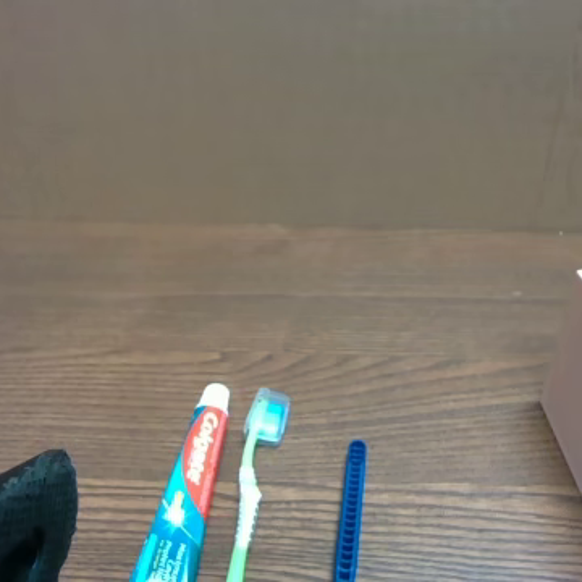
Question: How much should the hand move in the plane perpendicular to the gripper's axis to point right at the toothpaste tube?
A: 0.078 m to the right, 0.147 m down
B: 0.078 m to the left, 0.147 m down
C: 0.078 m to the left, 0.147 m up
D: 0.078 m to the right, 0.147 m up
Answer: B

Question: Report the distance the toothbrush lies ahead of the fingertips along the gripper's heading.
A: 0.687 m
B: 0.196 m
C: 0.367 m
Answer: B

Question: Which way should the end effector shift to line up with the toothbrush, left or right?
A: left
B: right
Answer: A

Question: how far ahead along the gripper direction is the toothpaste tube
A: 0.179 m
B: 0.656 m
C: 0.342 m
D: 0.093 m
Answer: D

